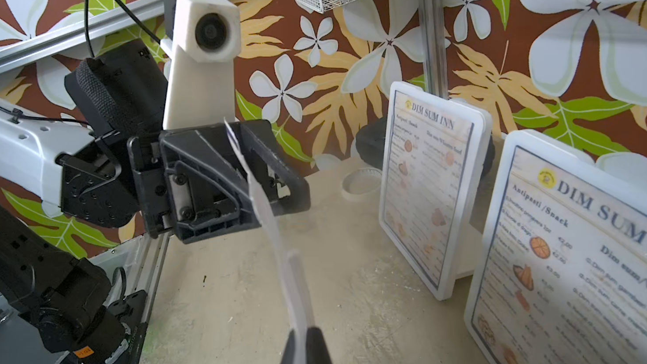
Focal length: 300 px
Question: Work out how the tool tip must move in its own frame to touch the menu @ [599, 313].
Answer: right: 0.183 m, then down: 0.065 m, then forward: 0.068 m

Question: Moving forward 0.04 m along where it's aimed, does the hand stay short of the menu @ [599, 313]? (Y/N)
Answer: Y

